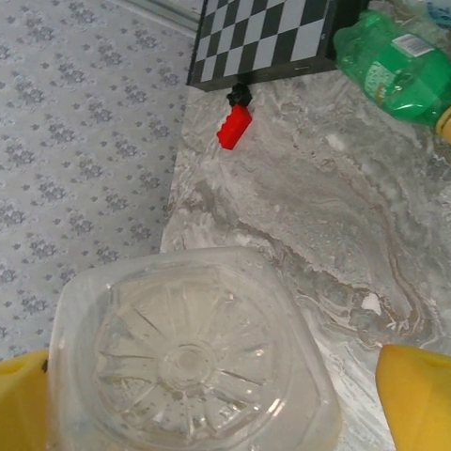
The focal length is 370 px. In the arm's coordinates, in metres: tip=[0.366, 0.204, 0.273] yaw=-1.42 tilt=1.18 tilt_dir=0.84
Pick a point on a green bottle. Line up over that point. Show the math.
Green bottle: pixel (396, 70)
Spot straight below the gripper: right of the image
Offset right in the image ≈ -0.031 m
Offset up in the image ≈ 0.210 m
Image right, in the arm's axes = (cos(yaw), sin(yaw)) = (cos(-1.42), sin(-1.42)) = (0.150, -0.989)
Image up, in the arm's axes = (-sin(yaw), cos(yaw)) = (0.989, 0.150)
Move = offset right × image right + offset up × image up = -0.031 × (0.150, -0.989) + 0.210 × (0.989, 0.150) = (0.203, 0.062) m
New position = tip + move = (0.366, 0.204) + (0.203, 0.062) = (0.569, 0.266) m
Distance to move = √(0.203² + 0.062²) = 0.212 m
Lined up before moving (within 0.02 m)? 0.212 ≥ 0.02, so no
